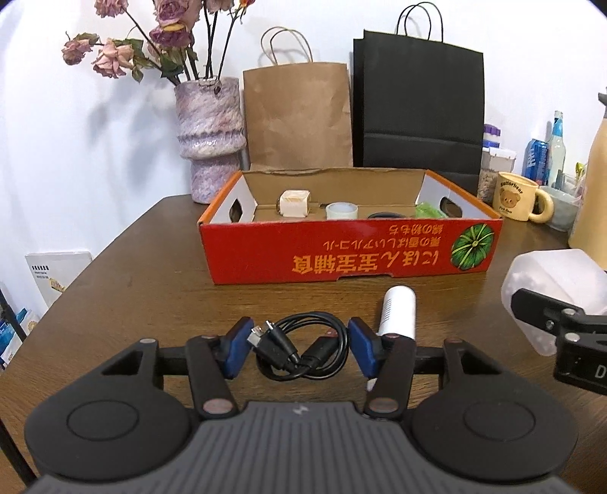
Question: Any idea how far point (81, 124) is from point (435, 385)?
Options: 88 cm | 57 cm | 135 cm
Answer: 88 cm

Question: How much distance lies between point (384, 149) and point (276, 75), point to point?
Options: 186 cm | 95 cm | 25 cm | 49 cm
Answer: 25 cm

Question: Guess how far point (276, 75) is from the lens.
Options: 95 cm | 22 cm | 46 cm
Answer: 46 cm

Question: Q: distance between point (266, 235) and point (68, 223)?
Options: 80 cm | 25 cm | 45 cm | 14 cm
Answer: 80 cm

